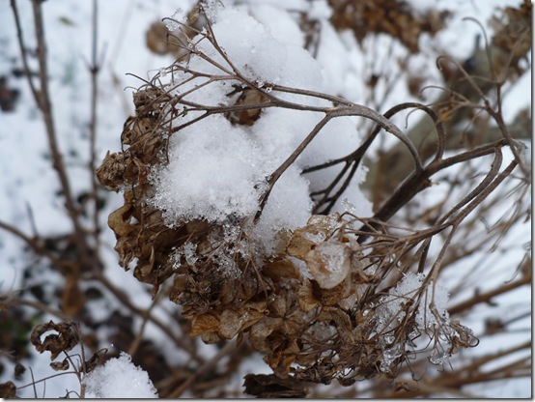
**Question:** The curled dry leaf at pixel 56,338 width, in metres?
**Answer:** about 0.018 m

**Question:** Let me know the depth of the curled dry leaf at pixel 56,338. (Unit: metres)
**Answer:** about 0.272 m

